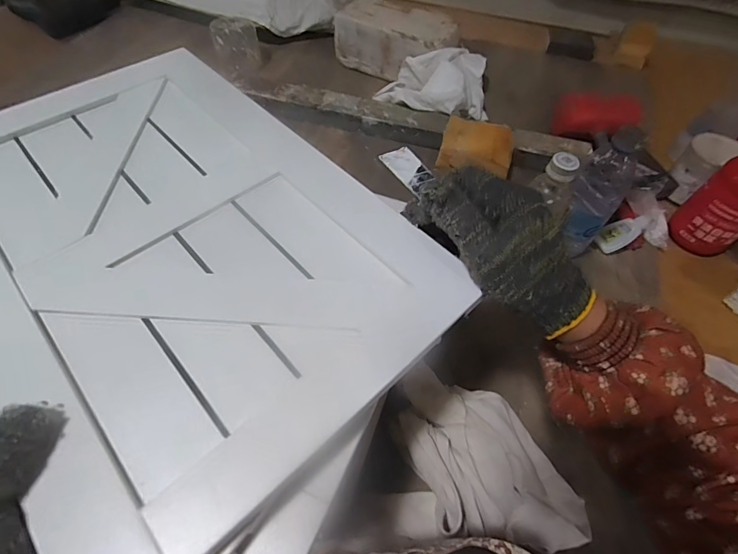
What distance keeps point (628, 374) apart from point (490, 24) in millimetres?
999

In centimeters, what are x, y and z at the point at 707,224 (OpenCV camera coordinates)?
(48.7, -7.6, 56.0)

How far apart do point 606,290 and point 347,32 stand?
2.230ft

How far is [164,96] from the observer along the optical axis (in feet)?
1.256

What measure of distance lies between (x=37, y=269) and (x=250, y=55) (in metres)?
0.677

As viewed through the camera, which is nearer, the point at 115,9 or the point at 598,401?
the point at 598,401

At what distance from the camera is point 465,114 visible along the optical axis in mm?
744

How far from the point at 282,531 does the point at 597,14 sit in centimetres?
133.5

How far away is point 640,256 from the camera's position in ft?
1.913

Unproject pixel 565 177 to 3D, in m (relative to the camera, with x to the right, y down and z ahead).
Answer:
(0.225, -0.113, 0.445)

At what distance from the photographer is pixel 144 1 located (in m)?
0.952

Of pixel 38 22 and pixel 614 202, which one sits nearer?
pixel 614 202

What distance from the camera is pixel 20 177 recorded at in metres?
0.314

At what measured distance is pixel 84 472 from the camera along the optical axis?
196 millimetres

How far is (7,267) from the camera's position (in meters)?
0.264

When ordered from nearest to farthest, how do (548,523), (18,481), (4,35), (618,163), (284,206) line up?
(18,481) < (284,206) < (548,523) < (618,163) < (4,35)

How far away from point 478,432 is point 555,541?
0.386 ft

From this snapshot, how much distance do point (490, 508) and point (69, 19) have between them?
1.270 m

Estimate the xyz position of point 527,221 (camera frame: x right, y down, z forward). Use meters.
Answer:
(0.096, -0.034, 0.236)

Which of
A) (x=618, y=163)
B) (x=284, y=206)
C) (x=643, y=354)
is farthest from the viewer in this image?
(x=618, y=163)

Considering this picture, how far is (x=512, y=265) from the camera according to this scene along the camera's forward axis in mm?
236

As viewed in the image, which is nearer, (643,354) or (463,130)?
(643,354)

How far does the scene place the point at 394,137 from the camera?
70.0 cm
